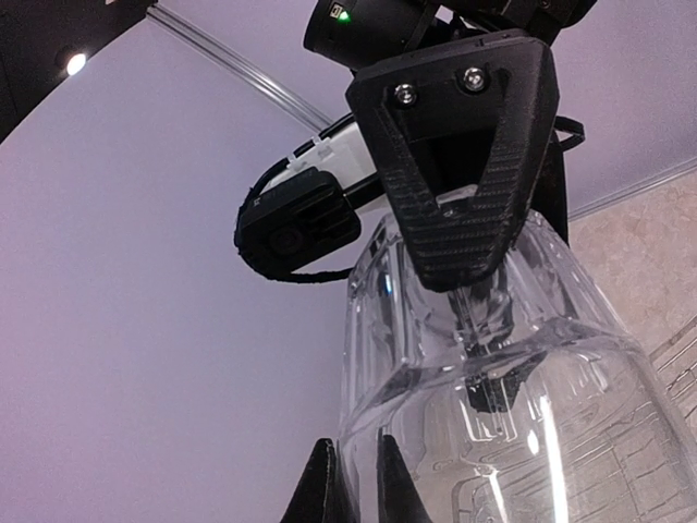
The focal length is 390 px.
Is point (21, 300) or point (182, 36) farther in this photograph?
point (182, 36)

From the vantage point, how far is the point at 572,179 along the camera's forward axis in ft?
2.13

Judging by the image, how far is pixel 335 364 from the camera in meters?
0.68

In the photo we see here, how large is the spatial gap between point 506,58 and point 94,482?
0.67m

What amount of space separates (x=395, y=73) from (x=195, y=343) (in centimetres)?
56.9

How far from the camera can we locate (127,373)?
1.666ft

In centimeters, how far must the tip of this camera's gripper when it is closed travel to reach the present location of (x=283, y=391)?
56.4

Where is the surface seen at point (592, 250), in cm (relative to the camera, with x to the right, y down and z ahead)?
(40.3, -2.0, 55.1)

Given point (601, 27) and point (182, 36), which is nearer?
point (601, 27)

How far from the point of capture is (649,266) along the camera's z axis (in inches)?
17.04

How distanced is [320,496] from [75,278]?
60.8cm

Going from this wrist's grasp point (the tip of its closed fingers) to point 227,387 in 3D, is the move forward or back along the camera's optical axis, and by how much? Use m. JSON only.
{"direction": "forward", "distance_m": 0.483}

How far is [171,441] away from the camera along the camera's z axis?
1.670 ft

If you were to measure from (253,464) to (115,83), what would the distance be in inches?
29.40

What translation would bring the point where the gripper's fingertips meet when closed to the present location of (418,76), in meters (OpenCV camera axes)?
(0.018, -0.103, 0.006)

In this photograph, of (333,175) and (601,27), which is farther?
(601,27)

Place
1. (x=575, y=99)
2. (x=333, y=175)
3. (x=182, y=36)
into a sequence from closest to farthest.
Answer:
(x=333, y=175), (x=575, y=99), (x=182, y=36)

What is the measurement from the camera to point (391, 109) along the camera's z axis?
10.4 cm

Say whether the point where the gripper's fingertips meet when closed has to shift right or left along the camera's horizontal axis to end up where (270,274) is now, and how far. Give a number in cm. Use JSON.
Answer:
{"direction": "left", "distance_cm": 3.8}

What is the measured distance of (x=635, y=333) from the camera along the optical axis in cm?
40.4

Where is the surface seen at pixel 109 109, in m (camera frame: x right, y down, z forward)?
(-0.452, -0.287, 0.587)

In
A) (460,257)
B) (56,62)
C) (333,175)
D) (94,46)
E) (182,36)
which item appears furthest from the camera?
(94,46)

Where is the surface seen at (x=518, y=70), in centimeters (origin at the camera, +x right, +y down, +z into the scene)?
(4.4, -5.0, 8.6)

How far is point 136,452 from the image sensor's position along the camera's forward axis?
477 mm

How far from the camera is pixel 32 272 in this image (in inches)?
18.20

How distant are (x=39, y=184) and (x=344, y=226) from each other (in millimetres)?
627

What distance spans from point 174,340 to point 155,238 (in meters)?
0.17
